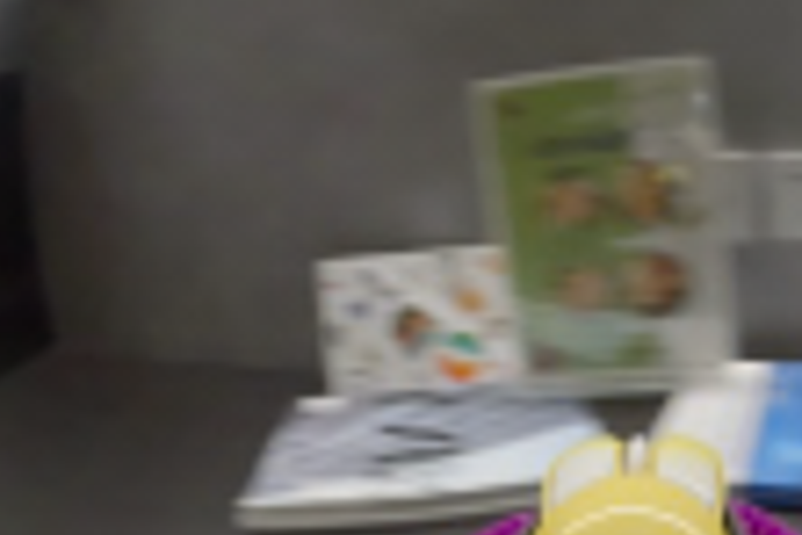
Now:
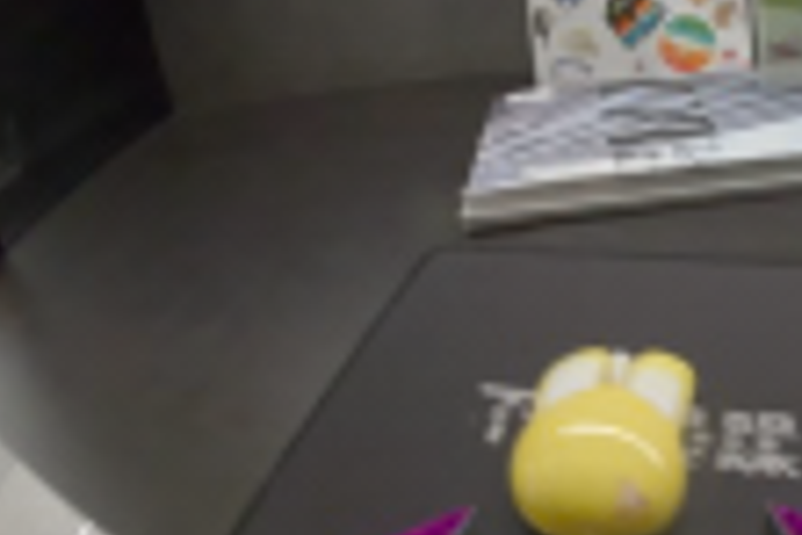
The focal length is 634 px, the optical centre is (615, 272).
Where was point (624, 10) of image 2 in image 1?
[403, 326]
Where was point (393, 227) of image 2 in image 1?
[196, 521]
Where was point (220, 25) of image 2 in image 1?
[90, 279]
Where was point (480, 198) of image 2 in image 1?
[255, 510]
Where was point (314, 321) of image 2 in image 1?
out of view
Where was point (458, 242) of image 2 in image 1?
out of view
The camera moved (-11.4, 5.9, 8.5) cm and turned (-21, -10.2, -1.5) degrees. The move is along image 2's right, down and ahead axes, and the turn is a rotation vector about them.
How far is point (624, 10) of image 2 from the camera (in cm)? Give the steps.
Match in image 1: (403, 326)
Lens distortion: too large to triangulate
Depth ≈ 57.4 cm
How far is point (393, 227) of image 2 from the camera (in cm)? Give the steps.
Match in image 1: (196, 521)
Lens distortion: too large to triangulate
Depth ≈ 41.8 cm
